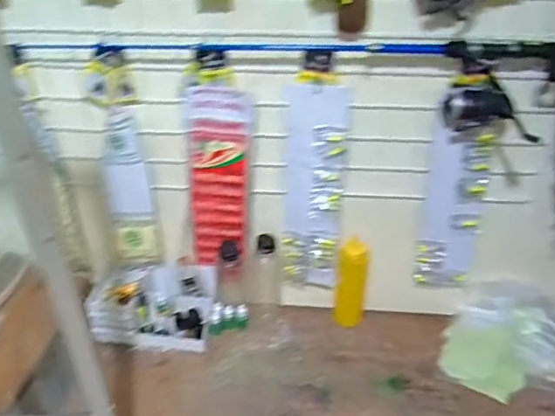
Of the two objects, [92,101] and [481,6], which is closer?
[481,6]

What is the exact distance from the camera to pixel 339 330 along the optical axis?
1077mm

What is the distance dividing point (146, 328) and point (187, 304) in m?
0.094

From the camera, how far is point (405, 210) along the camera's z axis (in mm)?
974

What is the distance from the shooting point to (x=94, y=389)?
68.1 cm

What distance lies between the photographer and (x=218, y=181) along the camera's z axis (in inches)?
36.78

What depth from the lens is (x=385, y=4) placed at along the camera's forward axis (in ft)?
2.679

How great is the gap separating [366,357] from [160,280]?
44.0cm

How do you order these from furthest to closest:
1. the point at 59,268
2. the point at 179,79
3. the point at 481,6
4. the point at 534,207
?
1. the point at 534,207
2. the point at 179,79
3. the point at 481,6
4. the point at 59,268

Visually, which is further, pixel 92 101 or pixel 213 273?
pixel 213 273

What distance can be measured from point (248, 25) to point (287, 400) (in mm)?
644

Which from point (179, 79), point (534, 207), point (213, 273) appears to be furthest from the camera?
point (213, 273)

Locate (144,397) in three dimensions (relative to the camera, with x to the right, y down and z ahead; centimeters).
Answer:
(-23.4, 33.3, 91.7)

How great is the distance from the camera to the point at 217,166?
3.027ft

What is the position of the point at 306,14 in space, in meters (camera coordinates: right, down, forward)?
(0.043, -0.290, 0.793)

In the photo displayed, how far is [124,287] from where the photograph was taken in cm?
103.4

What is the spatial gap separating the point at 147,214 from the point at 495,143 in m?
0.629

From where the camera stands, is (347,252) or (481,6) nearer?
(481,6)

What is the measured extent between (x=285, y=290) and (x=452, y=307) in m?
0.342

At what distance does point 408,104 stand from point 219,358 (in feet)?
1.910

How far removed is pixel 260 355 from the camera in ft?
3.349

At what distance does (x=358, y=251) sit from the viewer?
1.022 metres

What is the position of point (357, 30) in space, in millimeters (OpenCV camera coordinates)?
(122, -270, 808)
